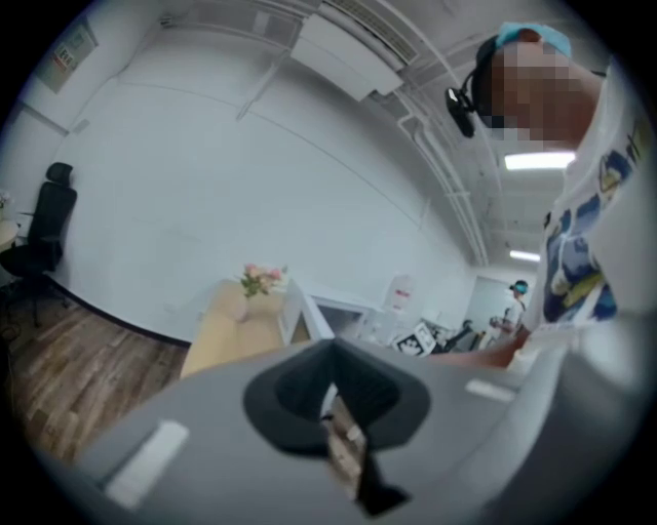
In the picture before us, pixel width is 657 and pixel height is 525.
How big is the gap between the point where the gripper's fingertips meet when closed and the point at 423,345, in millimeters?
313

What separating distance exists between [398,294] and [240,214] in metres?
2.012

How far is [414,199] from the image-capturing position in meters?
2.090

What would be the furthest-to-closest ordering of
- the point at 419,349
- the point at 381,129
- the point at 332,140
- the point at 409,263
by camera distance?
the point at 409,263 → the point at 381,129 → the point at 332,140 → the point at 419,349

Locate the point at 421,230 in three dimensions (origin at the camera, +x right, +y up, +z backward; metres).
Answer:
(1.492, 0.548, -2.288)

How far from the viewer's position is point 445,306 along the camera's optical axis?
336.1cm

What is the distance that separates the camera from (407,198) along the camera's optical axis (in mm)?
2004

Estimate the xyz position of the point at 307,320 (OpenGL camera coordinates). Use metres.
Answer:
(-0.061, -0.153, -0.398)

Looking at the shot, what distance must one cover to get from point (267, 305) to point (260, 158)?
45.30 inches

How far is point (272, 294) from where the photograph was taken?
1.118 meters

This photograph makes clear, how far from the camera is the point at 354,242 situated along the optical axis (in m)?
1.642

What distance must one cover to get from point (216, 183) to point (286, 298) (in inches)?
41.13

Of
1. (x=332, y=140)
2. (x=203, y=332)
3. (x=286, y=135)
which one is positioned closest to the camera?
(x=203, y=332)

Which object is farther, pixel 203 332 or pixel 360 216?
pixel 360 216

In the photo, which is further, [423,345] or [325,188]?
[325,188]

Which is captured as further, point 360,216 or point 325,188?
point 360,216

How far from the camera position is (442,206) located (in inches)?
102.92

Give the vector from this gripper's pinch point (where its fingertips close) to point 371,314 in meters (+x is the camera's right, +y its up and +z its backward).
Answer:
(0.186, -0.188, -0.589)

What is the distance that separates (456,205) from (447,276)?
174.7 centimetres

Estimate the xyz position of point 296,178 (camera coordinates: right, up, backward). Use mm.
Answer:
(-297, 743, -1238)

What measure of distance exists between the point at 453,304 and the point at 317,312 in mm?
4979

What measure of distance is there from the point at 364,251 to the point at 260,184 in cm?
125.5

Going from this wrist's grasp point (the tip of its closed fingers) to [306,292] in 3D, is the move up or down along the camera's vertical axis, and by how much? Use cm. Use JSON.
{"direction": "down", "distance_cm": 5.5}

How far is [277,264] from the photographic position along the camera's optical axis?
50.34 inches

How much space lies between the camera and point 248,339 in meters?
0.525

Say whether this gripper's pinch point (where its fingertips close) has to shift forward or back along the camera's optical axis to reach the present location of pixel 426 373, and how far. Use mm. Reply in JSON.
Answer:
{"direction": "back", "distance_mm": 53}

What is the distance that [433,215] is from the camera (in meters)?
2.459
